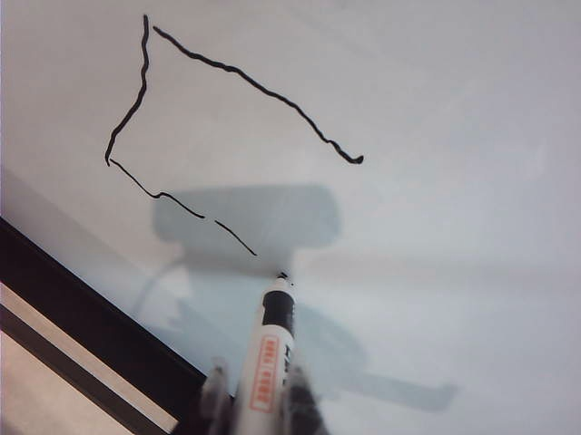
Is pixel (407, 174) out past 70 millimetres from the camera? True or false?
True
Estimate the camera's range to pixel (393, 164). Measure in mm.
128
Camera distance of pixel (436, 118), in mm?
113
